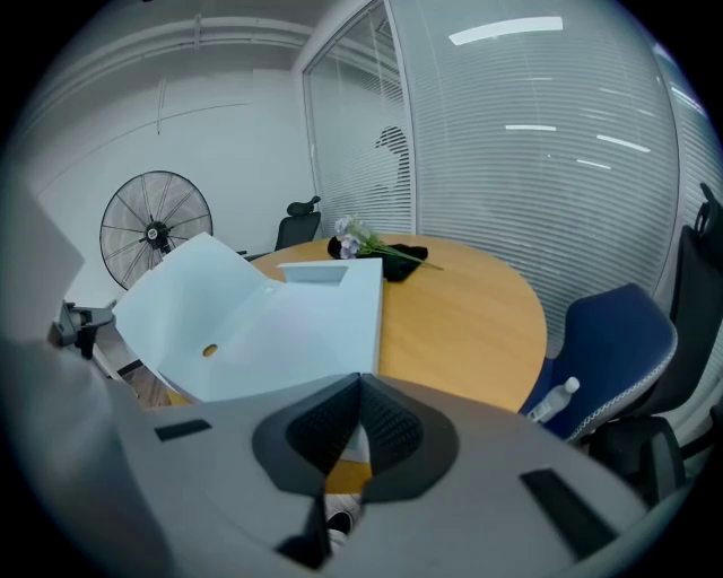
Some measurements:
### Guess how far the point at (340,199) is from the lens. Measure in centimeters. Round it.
128 cm

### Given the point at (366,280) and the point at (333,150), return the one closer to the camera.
the point at (366,280)

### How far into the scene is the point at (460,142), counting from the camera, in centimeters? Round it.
52 cm

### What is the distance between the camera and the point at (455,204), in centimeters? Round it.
66 cm

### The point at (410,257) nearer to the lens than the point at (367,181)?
yep

